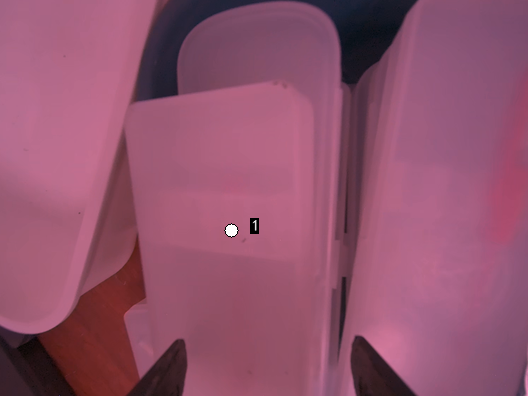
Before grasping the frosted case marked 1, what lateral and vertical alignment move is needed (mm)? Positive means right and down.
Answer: (-16, -40)
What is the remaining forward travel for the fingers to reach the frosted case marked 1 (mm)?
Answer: 15
